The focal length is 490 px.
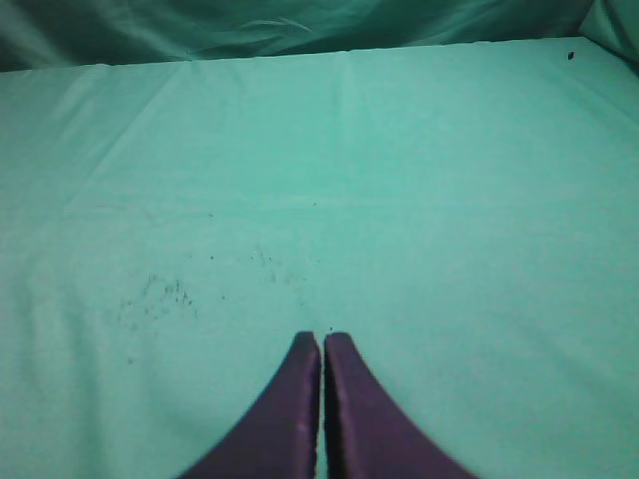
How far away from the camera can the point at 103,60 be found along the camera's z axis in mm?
751

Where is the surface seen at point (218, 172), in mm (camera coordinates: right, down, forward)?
(-96, -46, 452)

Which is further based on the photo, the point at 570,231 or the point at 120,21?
the point at 120,21

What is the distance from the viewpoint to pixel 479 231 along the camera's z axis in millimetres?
347

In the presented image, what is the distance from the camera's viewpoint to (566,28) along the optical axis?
0.600 metres

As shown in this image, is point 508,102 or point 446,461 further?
point 508,102

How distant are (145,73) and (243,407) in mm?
555

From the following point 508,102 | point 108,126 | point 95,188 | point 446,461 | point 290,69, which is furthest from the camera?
point 290,69

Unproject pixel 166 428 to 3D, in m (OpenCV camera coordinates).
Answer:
(-0.081, 0.107, 0.256)

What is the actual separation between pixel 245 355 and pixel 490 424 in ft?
0.448

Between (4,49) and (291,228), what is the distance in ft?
2.103

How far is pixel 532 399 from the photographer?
0.245 metres

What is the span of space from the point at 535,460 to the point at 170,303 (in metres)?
0.229

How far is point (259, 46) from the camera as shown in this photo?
0.697 meters

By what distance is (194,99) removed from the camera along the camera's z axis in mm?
591

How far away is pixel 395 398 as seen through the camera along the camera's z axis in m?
0.255

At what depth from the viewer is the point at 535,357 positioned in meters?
0.264

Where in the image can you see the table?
(400, 201)
